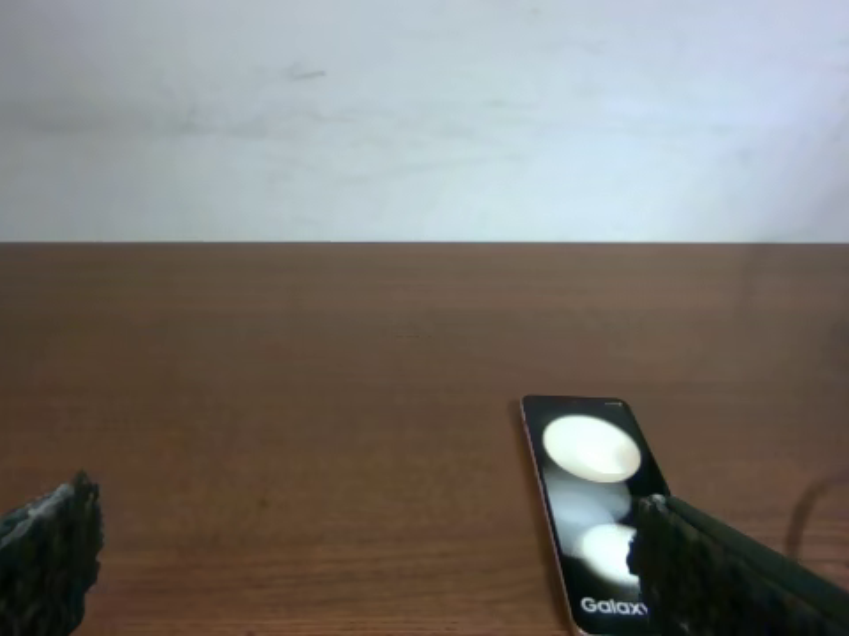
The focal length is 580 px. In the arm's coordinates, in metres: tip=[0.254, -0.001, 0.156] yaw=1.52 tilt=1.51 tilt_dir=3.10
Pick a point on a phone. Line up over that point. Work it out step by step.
Phone: at (593, 458)
Going straight down, the gripper lands: below the image
Gap right in the image ≈ 0.125 m
Gap up in the image ≈ 0.187 m
Image right, in the arm's axes = (cos(yaw), sin(yaw)) = (cos(1.52), sin(1.52)) = (0.051, 0.999)
Image up, in the arm's axes = (-sin(yaw), cos(yaw)) = (-0.999, 0.051)
Move = gap right * image right + gap up * image up = 0.125 * (0.051, 0.999) + 0.187 * (-0.999, 0.051) = (-0.180, 0.134) m
New position = tip + move = (0.254, -0.001) + (-0.180, 0.134) = (0.074, 0.133) m
Distance to move = sqrt((-0.180)^2 + 0.134^2) = 0.224 m
Lined up already (within 0.02 m)? 0.224 >= 0.02, so no
